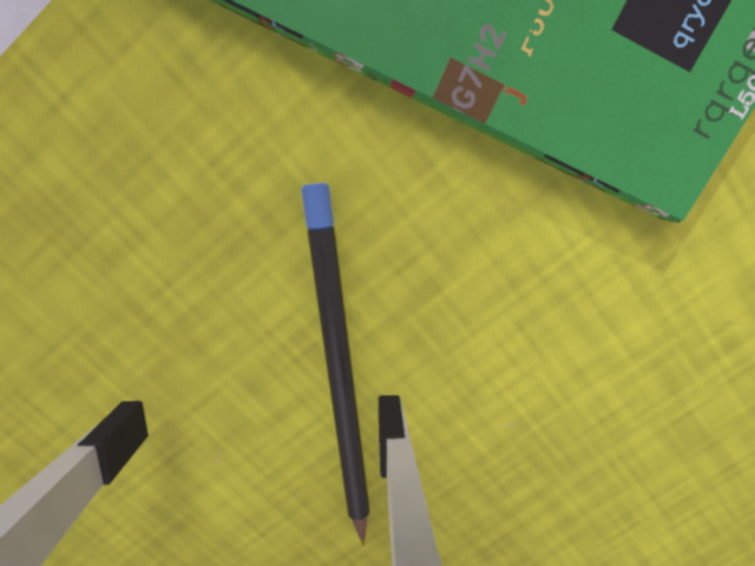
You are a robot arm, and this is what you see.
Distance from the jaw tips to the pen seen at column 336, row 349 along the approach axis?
12mm
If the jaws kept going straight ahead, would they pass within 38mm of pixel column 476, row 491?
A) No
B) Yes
A
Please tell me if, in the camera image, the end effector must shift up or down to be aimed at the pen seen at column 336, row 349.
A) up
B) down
A
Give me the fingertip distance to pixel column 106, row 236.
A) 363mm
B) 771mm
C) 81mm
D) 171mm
C
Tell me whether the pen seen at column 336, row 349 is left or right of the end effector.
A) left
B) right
B
